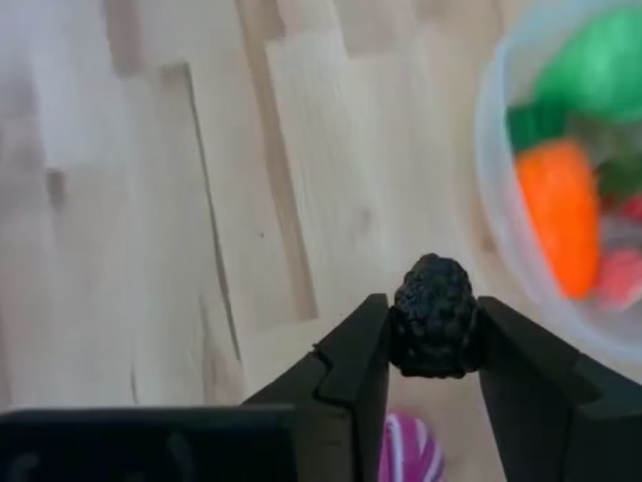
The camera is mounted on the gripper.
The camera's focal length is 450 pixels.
Operator: To be centred horizontally in the shot, must the carrot move to the right or to the left?
A. right B. left
Robot: B
Operator: To head to the red strawberry at (x=630, y=274), should the carrot move down or up in the image?
A. down B. up
Robot: A
